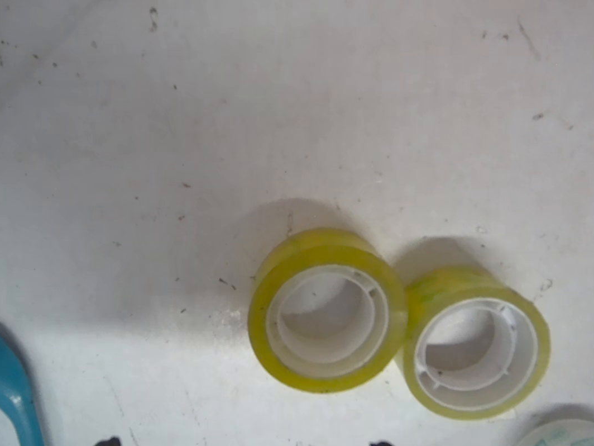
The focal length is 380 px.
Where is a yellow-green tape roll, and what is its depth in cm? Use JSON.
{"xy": [478, 337], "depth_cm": 13.0}
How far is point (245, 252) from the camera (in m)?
0.13
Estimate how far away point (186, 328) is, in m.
0.13
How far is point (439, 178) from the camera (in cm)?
11.6
